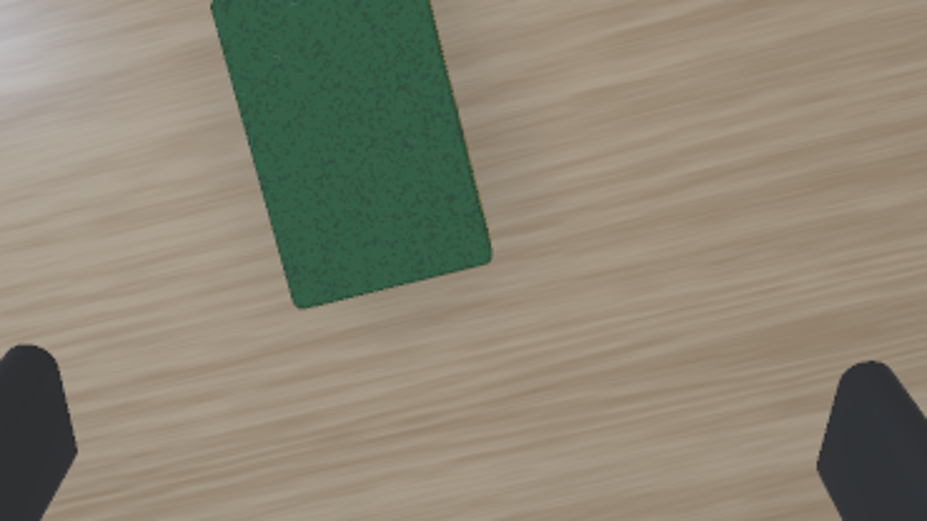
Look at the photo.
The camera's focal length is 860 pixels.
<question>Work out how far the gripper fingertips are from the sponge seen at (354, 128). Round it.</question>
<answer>0.15 m</answer>
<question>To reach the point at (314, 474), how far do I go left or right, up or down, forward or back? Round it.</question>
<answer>0.05 m to the left, then 0.15 m down, then 0.14 m forward</answer>
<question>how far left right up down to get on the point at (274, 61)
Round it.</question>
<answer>0.05 m to the left, then 0.00 m up</answer>
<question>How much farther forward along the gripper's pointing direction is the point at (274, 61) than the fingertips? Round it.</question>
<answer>0.16 m</answer>
